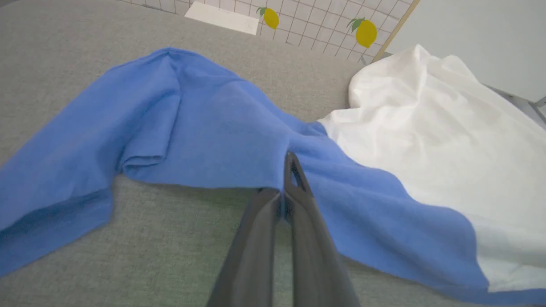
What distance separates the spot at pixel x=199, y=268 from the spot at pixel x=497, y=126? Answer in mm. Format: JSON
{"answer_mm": 401}
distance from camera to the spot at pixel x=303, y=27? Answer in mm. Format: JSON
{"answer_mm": 755}
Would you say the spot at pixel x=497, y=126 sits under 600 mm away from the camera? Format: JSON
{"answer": true}
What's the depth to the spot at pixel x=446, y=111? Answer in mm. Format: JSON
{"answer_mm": 293}
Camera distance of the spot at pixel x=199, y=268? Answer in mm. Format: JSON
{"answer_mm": 144}
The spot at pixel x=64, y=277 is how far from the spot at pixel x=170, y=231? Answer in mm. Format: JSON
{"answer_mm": 62}
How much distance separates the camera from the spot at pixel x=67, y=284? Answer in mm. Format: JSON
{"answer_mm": 124}
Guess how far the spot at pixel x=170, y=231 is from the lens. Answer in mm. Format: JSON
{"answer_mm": 151}
